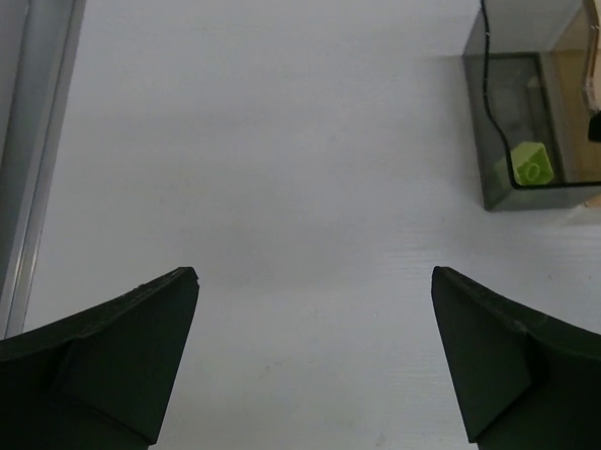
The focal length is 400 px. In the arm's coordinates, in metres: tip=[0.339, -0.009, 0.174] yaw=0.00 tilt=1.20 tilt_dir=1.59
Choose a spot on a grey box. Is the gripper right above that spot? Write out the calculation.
Grey box: at (476, 115)
Where the gripper would land: (330, 317)
Offset right in the picture ≈ 0.126 m
Offset up in the picture ≈ 0.164 m
Picture right, in the arm's axes = (cos(yaw), sin(yaw)) = (cos(0.00), sin(0.00)) = (1.000, 0.000)
Picture up, in the arm's axes = (-sin(yaw), cos(yaw)) = (0.000, 1.000)
Move = offset right * picture right + offset up * picture up = 0.126 * (1.000, 0.000) + 0.164 * (0.000, 1.000) = (0.126, 0.164) m
New position = tip + move = (0.339, -0.009) + (0.126, 0.164) = (0.465, 0.155) m
Length of the move = sqrt(0.126^2 + 0.164^2) = 0.207 m
Lined up (within 0.02 m)? 0.207 >= 0.02, so no
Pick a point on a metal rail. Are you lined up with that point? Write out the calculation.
Metal rail: at (30, 146)
Where the gripper would land: (330, 317)
Offset right in the picture ≈ -0.270 m
Offset up in the picture ≈ 0.154 m
Picture right, in the arm's axes = (cos(yaw), sin(yaw)) = (cos(0.00), sin(0.00)) = (1.000, 0.000)
Picture up, in the arm's axes = (-sin(yaw), cos(yaw)) = (0.000, 1.000)
Move = offset right * picture right + offset up * picture up = -0.270 * (1.000, 0.000) + 0.154 * (0.000, 1.000) = (-0.270, 0.154) m
New position = tip + move = (0.339, -0.009) + (-0.270, 0.154) = (0.069, 0.145) m
Length of the move = sqrt((-0.270)^2 + 0.154^2) = 0.311 m
Lined up (within 0.02 m)? 0.311 >= 0.02, so no
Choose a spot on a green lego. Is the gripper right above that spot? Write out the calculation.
Green lego: at (530, 164)
Where the gripper would land: (330, 317)
Offset right in the picture ≈ 0.158 m
Offset up in the picture ≈ 0.111 m
Picture right, in the arm's axes = (cos(yaw), sin(yaw)) = (cos(0.00), sin(0.00)) = (1.000, 0.000)
Picture up, in the arm's axes = (-sin(yaw), cos(yaw)) = (0.000, 1.000)
Move = offset right * picture right + offset up * picture up = 0.158 * (1.000, 0.000) + 0.111 * (0.000, 1.000) = (0.158, 0.111) m
New position = tip + move = (0.339, -0.009) + (0.158, 0.111) = (0.497, 0.102) m
Length of the move = sqrt(0.158^2 + 0.111^2) = 0.193 m
Lined up (within 0.02 m)? 0.193 >= 0.02, so no
